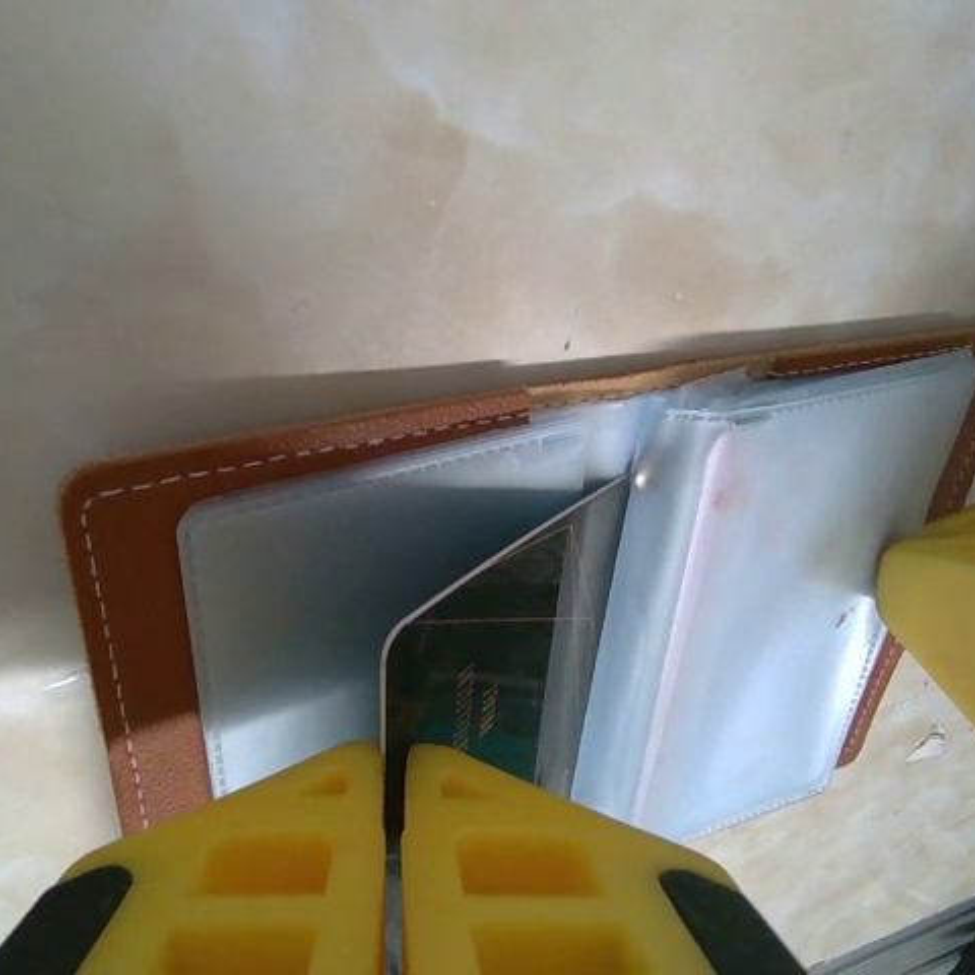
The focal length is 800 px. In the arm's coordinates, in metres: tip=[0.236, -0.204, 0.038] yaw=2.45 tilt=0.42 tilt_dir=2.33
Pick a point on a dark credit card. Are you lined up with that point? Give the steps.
Dark credit card: pixel (500, 644)
Where the gripper would land: (340, 686)
Offset right in the image ≈ 0.021 m
Offset up in the image ≈ 0.007 m
Image right, in the arm's axes = (cos(yaw), sin(yaw)) = (cos(2.45), sin(2.45)) = (-0.770, 0.638)
Image up, in the arm's axes = (-sin(yaw), cos(yaw)) = (-0.638, -0.770)
Move = offset right · image right + offset up · image up = 0.021 · (-0.770, 0.638) + 0.007 · (-0.638, -0.770) = (-0.021, 0.008) m
Goal = tip + move = (0.236, -0.204) + (-0.021, 0.008) = (0.215, -0.196) m
Length of the move = √((-0.021)² + 0.008²) = 0.022 m
Lined up (within 0.02 m)? 0.022 ≥ 0.02, so no
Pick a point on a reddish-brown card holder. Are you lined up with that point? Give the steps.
Reddish-brown card holder: pixel (131, 610)
Where the gripper would land: (340, 686)
Offset right in the image ≈ -0.025 m
Offset up in the image ≈ 0.019 m
Image right, in the arm's axes = (cos(yaw), sin(yaw)) = (cos(2.45), sin(2.45)) = (-0.770, 0.638)
Image up, in the arm's axes = (-sin(yaw), cos(yaw)) = (-0.638, -0.770)
Move = offset right · image right + offset up · image up = -0.025 · (-0.770, 0.638) + 0.019 · (-0.638, -0.770) = (0.007, -0.031) m
Goal = tip + move = (0.236, -0.204) + (0.007, -0.031) = (0.243, -0.235) m
Length of the move = √(0.007² + (-0.031)²) = 0.032 m
Lined up (within 0.02 m)? 0.032 ≥ 0.02, so no
